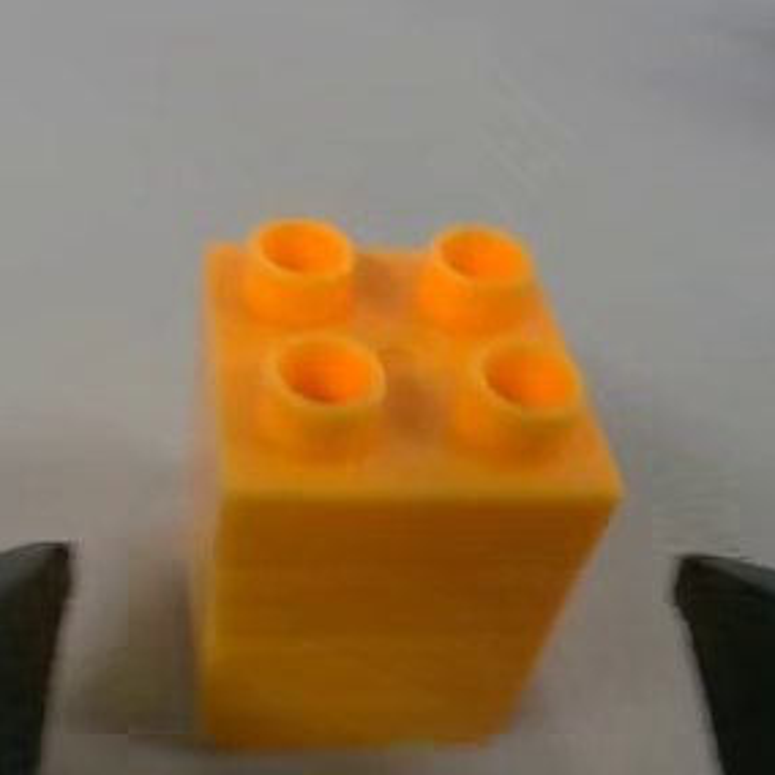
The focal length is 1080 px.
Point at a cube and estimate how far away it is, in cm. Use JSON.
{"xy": [391, 503], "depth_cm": 9.2}
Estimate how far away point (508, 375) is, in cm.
10.0
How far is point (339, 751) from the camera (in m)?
0.12
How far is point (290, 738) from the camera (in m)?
0.12
